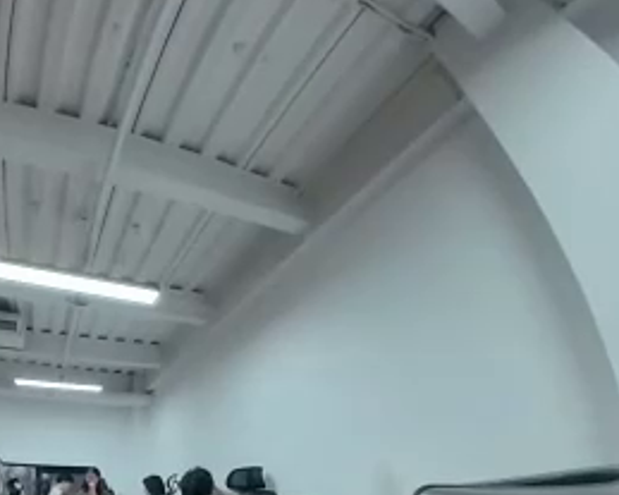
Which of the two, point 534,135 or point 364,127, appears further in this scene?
point 364,127

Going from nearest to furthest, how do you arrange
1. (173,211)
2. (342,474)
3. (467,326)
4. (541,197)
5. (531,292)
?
(541,197) < (531,292) < (467,326) < (342,474) < (173,211)

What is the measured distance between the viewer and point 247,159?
2466mm

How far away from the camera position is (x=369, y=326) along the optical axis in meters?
2.171

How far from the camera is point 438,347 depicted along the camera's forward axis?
178.0cm

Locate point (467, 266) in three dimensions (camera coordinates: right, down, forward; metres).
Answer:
(0.802, 0.080, 1.793)

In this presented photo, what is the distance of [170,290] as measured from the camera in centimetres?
369.6

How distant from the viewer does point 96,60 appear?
1.670 m

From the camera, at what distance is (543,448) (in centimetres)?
124.4

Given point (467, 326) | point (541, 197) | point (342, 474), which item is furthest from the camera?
point (342, 474)

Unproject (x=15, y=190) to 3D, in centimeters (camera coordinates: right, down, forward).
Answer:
(-210.4, -50.7, 215.3)

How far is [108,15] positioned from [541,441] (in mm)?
2759

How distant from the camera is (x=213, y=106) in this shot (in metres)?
2.127

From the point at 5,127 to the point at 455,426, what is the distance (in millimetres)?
2820

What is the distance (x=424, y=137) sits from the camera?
2097 millimetres

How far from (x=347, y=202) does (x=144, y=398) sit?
435.2 centimetres

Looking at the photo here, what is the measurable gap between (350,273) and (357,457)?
1.182m

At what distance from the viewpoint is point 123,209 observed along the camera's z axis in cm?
260.4

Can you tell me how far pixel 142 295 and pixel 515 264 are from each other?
7.706 feet

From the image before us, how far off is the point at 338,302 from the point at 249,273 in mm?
1130

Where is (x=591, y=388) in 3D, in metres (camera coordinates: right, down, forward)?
(1.140, 0.504, 1.193)

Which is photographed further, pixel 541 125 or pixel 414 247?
pixel 414 247

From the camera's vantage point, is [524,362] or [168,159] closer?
[524,362]
